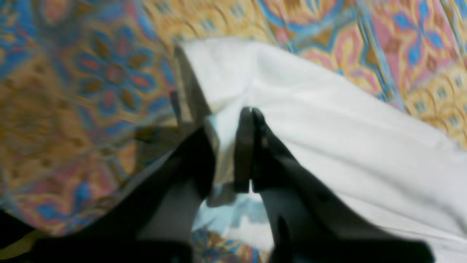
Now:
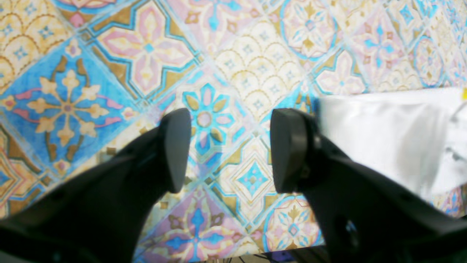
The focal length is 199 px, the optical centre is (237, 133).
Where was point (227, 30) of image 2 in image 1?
[426, 66]
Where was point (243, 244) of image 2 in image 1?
out of view
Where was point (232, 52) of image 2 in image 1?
[425, 94]
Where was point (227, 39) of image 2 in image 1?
[423, 78]
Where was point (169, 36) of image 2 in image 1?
[364, 65]
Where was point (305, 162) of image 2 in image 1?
on the gripper
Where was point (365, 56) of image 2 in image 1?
out of view
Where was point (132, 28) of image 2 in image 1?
[331, 52]
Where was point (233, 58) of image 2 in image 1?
[424, 101]
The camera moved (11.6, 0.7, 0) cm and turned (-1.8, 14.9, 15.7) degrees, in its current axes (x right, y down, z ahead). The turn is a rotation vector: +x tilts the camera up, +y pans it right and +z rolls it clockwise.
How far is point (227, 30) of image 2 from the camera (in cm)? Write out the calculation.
In image 1: (426, 66)
Lens distortion: small
Without the rotation = (426, 66) rotated by (1.8, -14.9, -15.7) degrees = (327, 36)
Shift in x = 327 - 227 = 100 px
Pixels from centre = 327 - 237 = 90 px
Depth = (focal length * move right - pixels from centre * move ahead) / shift = (199 * 11.6 - 90 * 0) / 100 = (2308.4 - 0) / 100 = 2308.4 / 100 = 23.1 cm
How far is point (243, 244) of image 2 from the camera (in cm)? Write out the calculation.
In image 1: out of view, so can't triangulate
Depth: about 23.2 cm
